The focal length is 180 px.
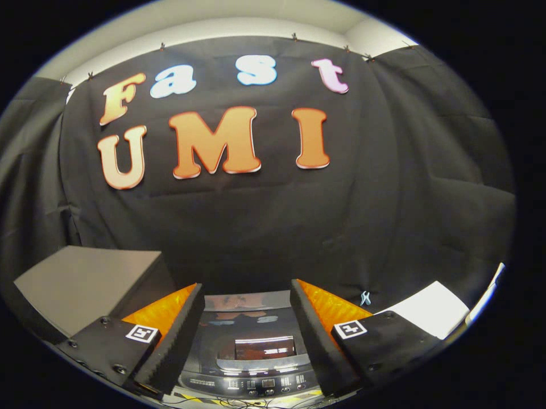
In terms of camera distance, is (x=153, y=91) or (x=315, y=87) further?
(x=315, y=87)

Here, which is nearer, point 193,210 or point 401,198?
point 193,210

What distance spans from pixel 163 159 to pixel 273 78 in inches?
26.31

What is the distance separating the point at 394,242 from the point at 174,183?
1274mm

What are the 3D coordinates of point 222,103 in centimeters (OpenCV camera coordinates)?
(-19.9, -50.3, 64.8)

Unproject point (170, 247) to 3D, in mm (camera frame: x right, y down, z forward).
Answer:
(-462, 228, 724)

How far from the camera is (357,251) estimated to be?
91.9cm

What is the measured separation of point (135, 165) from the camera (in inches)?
24.29

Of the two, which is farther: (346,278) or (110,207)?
(346,278)

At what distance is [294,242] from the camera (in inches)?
32.34

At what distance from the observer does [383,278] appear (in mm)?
1010

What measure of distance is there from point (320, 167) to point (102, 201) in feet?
3.58

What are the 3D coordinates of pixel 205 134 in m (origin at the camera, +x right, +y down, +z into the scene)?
(-0.266, -0.328, 0.658)

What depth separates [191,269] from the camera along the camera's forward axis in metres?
0.76

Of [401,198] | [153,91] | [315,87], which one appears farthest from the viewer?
[401,198]

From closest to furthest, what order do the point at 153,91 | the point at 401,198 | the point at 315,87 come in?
the point at 153,91 < the point at 315,87 < the point at 401,198

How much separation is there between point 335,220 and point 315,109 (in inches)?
24.07

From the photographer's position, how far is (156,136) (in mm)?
613

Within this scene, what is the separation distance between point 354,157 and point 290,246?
22.84 inches

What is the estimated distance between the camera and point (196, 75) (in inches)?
23.22

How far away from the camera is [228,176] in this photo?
712mm

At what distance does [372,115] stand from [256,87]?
64.5 centimetres

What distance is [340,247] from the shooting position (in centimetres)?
88.7
